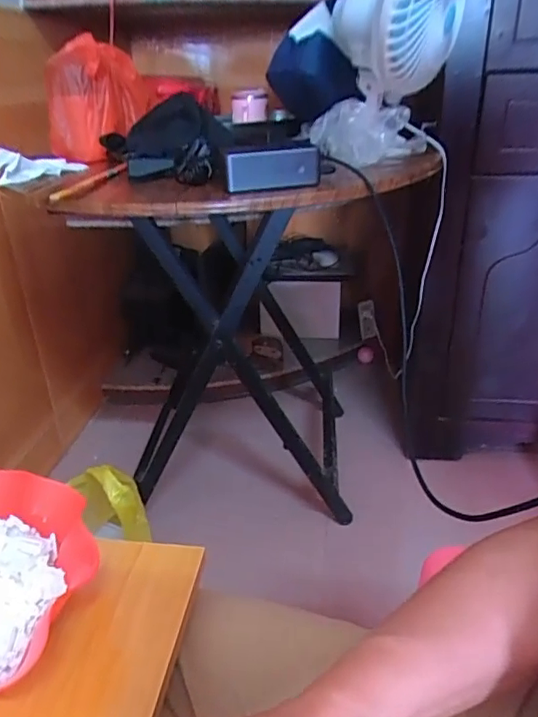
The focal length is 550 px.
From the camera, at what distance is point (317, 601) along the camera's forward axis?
1.155m

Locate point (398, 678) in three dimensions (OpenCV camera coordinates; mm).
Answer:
(72, 177, 305)

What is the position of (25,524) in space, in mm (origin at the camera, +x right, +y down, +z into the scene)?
(-199, 136, 451)

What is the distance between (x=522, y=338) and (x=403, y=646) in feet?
3.353

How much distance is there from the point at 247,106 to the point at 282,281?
706 mm

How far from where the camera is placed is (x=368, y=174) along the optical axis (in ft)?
2.680

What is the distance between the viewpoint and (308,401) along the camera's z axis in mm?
1681

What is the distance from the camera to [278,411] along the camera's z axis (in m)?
1.047

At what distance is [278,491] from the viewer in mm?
1312

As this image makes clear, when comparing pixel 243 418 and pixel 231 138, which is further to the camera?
pixel 243 418

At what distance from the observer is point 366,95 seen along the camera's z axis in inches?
37.31

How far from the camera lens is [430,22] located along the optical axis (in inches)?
34.40

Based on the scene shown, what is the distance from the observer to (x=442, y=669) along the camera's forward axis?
0.316m

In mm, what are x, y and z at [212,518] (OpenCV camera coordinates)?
(-137, 389, 1343)

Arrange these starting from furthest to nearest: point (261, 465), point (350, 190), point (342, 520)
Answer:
point (261, 465) → point (342, 520) → point (350, 190)

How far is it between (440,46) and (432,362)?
0.635m

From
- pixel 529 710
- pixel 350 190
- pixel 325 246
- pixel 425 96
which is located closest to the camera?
pixel 529 710

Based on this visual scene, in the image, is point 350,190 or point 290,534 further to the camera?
point 290,534

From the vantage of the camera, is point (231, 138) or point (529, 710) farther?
point (231, 138)

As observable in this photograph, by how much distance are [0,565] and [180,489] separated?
3.394ft

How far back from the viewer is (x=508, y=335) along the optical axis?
3.928 ft

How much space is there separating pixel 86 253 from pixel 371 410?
905mm

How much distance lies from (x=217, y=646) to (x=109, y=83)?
0.936 m
